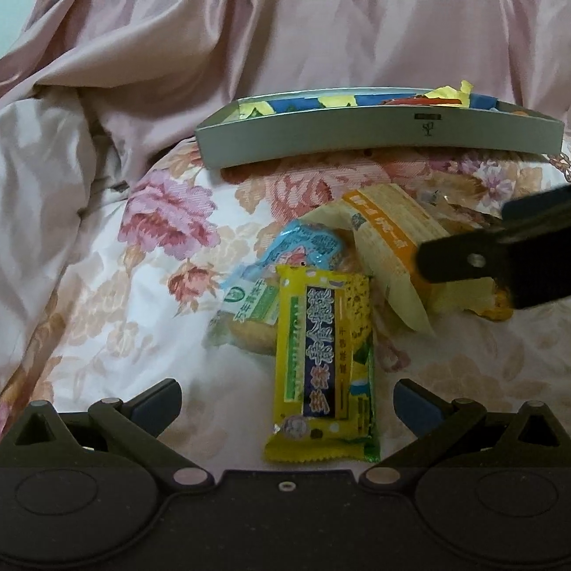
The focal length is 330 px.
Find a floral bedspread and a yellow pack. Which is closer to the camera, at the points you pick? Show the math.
Floral bedspread: at (131, 308), depth ≈ 23.9 cm
Yellow pack: at (323, 391), depth ≈ 15.4 cm
Compare the depths: 15.4 < 23.9
Answer: yellow pack
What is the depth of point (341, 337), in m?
0.167
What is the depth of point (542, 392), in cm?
14.6
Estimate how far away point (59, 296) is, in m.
0.232
